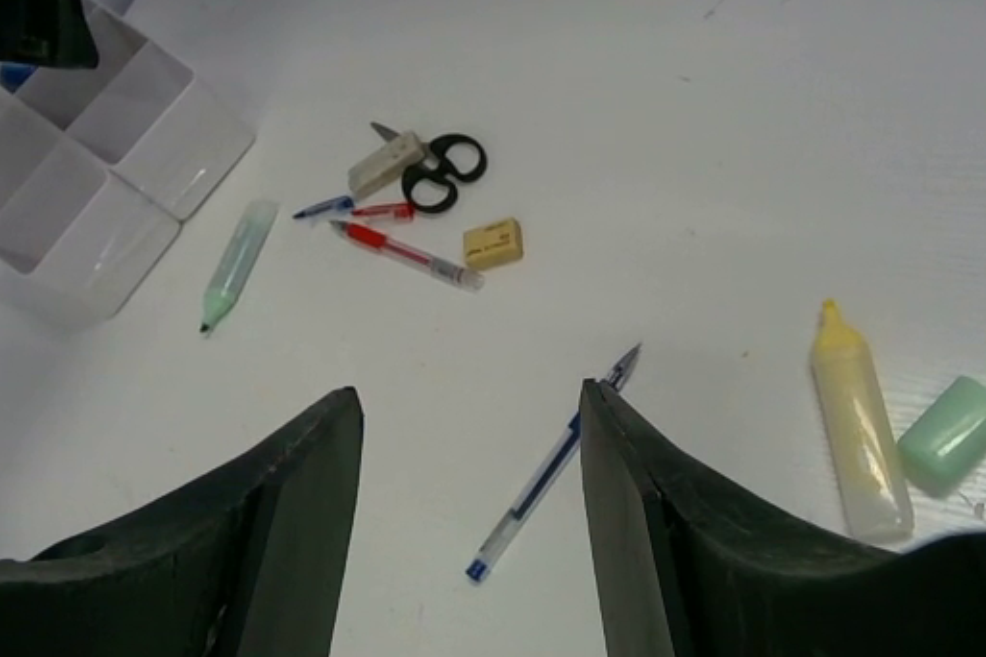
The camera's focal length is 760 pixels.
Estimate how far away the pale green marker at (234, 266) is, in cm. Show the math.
Real size ~ 10.5 cm
Edge pixels: (203, 333), (266, 200)
Size in pixels = sqrt((266 - 203)**2 + (333 - 200)**2) = 147 px
Distance = focal length * real size / size in pixels = 760 * 10.5 / 147 = 54.3 cm
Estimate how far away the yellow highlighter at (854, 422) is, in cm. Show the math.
Real size ~ 2.4 cm
Edge pixels: (828, 429), (887, 414)
Size in pixels = sqrt((887 - 828)**2 + (429 - 414)**2) = 61 px
Distance = focal length * real size / size in pixels = 760 * 2.4 / 61 = 29.9 cm
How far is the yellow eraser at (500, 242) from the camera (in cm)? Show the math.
Real size ~ 3.4 cm
Edge pixels: (465, 253), (521, 237)
Size in pixels = sqrt((521 - 465)**2 + (253 - 237)**2) = 58 px
Distance = focal length * real size / size in pixels = 760 * 3.4 / 58 = 44.6 cm
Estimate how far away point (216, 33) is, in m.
0.701
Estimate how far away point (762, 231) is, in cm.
37.9
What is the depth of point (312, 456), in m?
0.107
